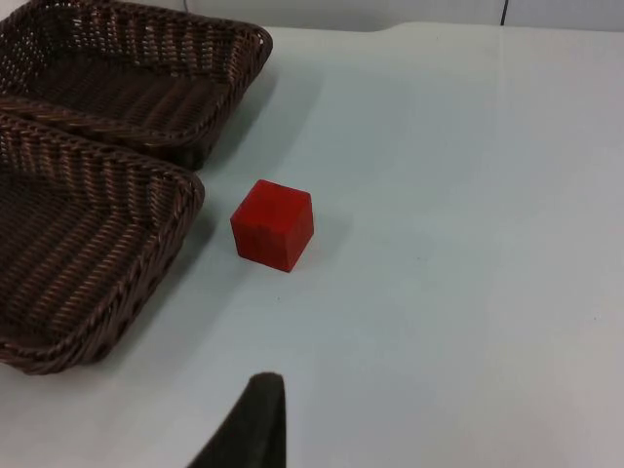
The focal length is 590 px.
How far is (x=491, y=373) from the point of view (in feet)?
1.39

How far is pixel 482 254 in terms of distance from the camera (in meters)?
0.49

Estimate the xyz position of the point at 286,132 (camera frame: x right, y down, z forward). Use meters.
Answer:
(-0.025, -0.121, 0.605)

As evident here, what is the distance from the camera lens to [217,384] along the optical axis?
42.8cm

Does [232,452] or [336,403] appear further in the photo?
[336,403]

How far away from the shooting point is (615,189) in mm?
531

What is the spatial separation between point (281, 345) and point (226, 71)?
12.86 inches

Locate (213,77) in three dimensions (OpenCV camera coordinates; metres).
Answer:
(-0.105, -0.186, 0.640)

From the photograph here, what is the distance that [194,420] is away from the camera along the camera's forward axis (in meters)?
0.41

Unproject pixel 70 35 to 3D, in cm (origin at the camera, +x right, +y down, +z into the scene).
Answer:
(-27.1, -24.3, 67.6)

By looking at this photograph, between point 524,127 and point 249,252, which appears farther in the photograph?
point 524,127

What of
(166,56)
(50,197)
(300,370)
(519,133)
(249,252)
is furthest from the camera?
(166,56)

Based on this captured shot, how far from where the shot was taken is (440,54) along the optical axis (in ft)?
2.23

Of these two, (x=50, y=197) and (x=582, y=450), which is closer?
(x=582, y=450)

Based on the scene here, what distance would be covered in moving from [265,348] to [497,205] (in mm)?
243

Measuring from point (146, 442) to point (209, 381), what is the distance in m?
0.06

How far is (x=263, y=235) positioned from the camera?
0.47m

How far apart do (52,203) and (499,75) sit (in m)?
0.47

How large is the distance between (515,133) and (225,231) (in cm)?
29.9

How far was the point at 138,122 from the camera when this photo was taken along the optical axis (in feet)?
1.97

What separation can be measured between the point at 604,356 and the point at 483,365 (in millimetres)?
86

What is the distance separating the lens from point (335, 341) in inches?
17.53

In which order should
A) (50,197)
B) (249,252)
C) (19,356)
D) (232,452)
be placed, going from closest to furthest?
(232,452) → (19,356) → (249,252) → (50,197)
